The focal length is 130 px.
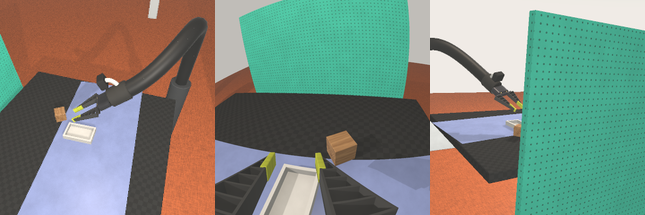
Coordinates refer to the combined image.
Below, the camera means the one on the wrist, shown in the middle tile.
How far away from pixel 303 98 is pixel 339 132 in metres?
0.204

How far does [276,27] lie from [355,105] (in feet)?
1.602

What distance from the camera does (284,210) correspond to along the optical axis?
5.65 inches

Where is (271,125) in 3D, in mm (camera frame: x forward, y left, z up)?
(326, 130, -46)

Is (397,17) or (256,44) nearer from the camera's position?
(397,17)

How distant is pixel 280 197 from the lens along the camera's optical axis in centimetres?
16.0

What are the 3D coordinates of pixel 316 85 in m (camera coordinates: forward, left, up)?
(0.629, 0.029, 0.102)

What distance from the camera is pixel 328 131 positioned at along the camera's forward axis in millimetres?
294

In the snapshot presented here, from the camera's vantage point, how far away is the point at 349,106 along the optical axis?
1.237 ft

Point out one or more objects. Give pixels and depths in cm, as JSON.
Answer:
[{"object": "tray", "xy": [292, 191], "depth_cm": 17.1}, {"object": "block", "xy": [341, 147], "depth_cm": 20.0}]

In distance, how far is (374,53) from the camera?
1.604 ft

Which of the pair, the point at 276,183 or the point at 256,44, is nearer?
the point at 276,183

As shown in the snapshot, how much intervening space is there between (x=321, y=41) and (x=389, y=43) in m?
0.279

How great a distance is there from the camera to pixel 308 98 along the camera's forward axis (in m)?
0.444

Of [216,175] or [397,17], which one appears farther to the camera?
[397,17]

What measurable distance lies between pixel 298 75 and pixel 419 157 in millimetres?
574

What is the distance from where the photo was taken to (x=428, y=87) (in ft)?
6.410

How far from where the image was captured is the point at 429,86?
1983 mm
